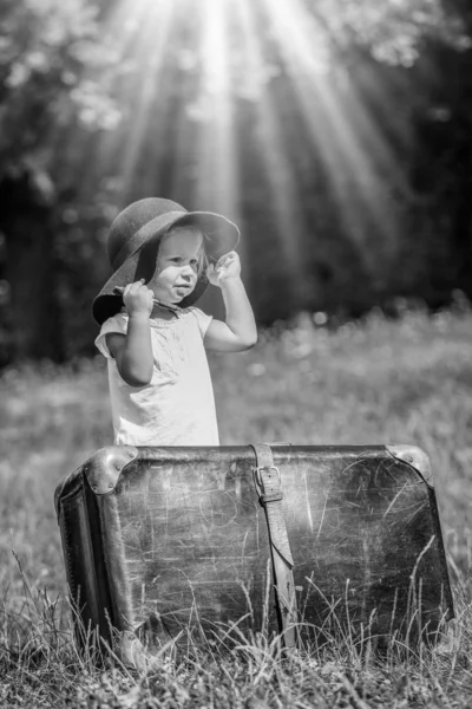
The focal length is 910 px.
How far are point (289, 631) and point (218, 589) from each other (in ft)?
0.78

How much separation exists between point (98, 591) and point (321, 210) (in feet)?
41.2

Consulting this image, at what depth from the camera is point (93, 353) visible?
49.4 ft

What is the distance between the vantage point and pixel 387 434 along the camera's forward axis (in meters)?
6.08

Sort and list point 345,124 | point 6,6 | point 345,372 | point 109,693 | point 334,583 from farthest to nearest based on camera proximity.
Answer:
point 345,124 → point 6,6 → point 345,372 → point 334,583 → point 109,693

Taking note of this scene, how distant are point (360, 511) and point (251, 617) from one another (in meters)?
0.47

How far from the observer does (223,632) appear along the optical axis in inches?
99.7

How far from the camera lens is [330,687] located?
2381 millimetres

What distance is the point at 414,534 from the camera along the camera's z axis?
283 cm

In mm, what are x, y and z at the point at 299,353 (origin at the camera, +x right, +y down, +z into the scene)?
(657, -6, 9422)

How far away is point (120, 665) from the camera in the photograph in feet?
8.23

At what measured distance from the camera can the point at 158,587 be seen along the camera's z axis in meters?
2.59

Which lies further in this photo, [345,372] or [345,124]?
[345,124]

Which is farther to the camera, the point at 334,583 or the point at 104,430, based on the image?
the point at 104,430

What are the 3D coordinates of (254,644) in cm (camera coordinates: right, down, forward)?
(5, 79, 246)

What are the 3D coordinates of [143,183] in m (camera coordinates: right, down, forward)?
(-1.49, -2.74, 14.57)

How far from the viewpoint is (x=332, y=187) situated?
14570 millimetres

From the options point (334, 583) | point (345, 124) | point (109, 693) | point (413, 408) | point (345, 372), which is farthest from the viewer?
point (345, 124)

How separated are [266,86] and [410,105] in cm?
253

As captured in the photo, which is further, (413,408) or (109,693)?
(413,408)

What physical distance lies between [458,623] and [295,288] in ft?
38.4

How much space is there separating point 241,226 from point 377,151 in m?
2.48

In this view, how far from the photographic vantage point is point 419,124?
48.2 ft
